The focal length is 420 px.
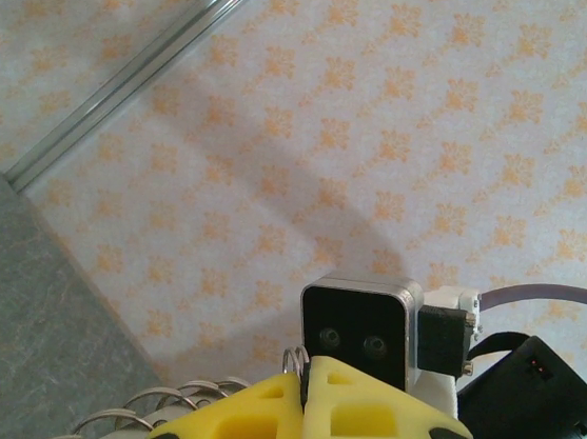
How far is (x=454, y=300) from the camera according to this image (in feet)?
0.51

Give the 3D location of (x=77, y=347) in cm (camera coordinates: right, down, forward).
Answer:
(-29.9, 17.8, 57.1)

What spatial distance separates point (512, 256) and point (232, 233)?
446 millimetres

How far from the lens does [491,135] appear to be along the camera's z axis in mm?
624

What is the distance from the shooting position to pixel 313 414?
6.8 centimetres

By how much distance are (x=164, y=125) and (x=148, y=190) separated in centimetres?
11.0

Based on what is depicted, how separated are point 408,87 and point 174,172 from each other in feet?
1.30

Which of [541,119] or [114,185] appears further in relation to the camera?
[114,185]

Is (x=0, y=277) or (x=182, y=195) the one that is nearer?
(x=0, y=277)

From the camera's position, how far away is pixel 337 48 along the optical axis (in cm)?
64.3

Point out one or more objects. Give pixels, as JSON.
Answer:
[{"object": "keyring", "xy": [296, 357]}]

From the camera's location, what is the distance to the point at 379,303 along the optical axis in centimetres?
14.4

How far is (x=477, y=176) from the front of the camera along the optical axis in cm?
63.1

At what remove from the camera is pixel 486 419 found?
19.5 cm

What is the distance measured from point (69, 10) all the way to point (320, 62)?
34.4 cm

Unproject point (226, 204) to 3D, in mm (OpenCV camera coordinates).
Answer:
(-110, -24, 684)

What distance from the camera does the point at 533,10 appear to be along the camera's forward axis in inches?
23.67

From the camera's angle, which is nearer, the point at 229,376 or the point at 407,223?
the point at 407,223
